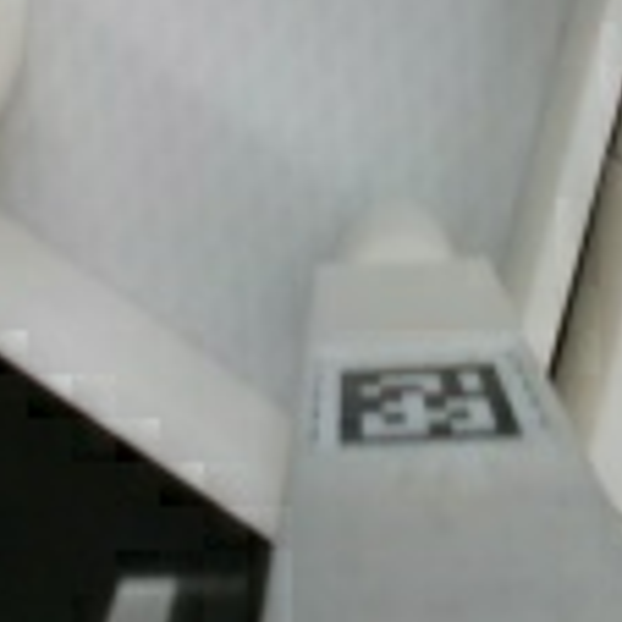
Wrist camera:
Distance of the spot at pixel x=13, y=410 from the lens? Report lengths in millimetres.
201 mm

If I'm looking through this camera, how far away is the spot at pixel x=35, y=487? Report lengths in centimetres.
20.3 cm

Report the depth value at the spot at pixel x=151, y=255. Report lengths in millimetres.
195 mm

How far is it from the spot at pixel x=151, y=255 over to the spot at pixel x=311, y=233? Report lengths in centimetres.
3.5 cm

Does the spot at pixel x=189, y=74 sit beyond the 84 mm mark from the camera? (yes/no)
yes

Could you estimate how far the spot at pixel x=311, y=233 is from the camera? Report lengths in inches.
7.6 in

